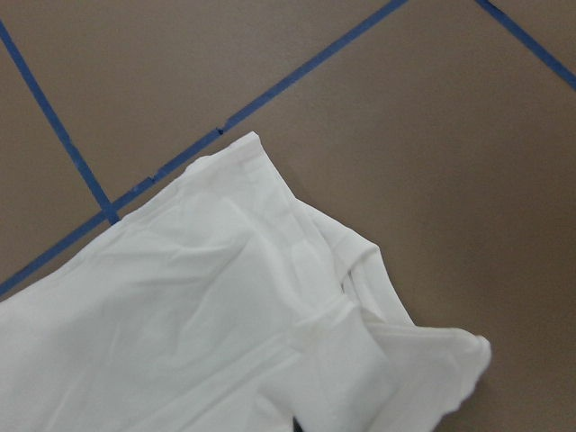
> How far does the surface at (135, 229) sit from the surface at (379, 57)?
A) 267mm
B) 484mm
A
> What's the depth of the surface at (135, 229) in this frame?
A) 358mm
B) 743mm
A
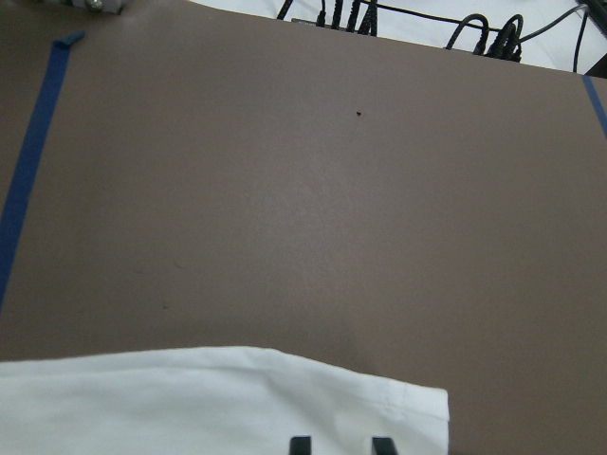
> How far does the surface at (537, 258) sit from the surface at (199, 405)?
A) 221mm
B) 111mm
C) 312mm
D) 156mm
A
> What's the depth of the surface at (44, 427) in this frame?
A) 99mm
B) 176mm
B
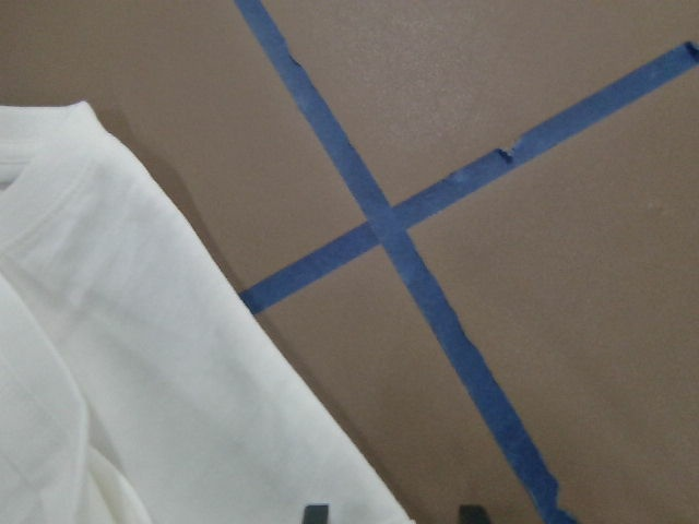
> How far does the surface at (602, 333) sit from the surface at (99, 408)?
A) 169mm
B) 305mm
A
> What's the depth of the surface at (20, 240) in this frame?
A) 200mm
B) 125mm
A
